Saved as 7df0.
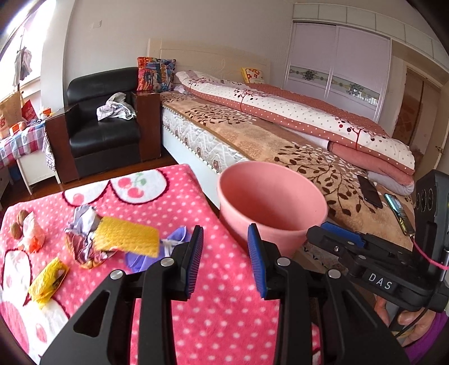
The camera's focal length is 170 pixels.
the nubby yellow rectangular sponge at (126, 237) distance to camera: 161 millimetres
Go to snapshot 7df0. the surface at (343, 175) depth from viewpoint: 439 millimetres
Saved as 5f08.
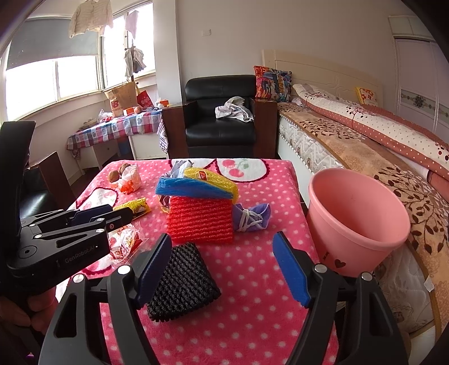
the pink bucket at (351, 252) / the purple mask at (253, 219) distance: 157 millimetres
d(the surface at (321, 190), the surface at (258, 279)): 230 millimetres
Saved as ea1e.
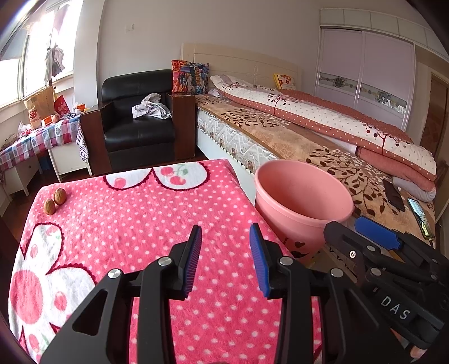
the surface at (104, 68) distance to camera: 1142 millimetres
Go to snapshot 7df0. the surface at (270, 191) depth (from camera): 439 millimetres
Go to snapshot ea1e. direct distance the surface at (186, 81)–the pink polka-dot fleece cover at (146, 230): 1600 millimetres
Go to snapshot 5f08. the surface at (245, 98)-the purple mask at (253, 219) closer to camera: The purple mask at (253, 219)
